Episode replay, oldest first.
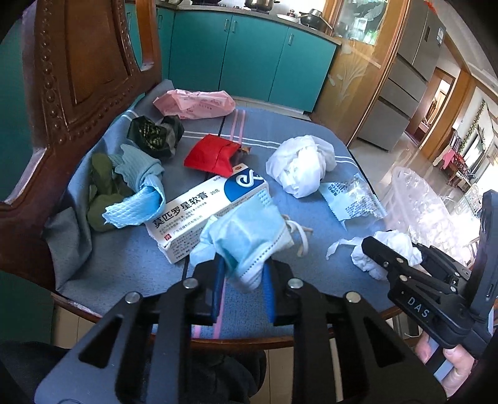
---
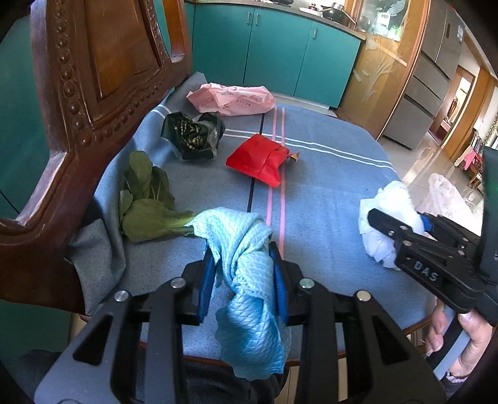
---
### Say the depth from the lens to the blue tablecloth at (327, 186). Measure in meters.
0.22

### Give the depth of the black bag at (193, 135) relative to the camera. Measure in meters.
0.20

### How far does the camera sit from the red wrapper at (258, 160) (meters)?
0.19

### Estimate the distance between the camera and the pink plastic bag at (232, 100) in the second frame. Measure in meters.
0.27

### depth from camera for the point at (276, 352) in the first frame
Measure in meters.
0.43

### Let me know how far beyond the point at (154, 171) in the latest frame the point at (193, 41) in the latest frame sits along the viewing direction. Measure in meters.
0.84

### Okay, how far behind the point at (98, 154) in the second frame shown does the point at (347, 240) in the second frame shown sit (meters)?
0.06

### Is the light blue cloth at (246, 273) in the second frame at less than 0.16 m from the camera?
Yes.

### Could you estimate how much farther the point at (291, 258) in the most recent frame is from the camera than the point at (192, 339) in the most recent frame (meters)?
0.06

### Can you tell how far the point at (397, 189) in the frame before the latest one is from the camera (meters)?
0.22

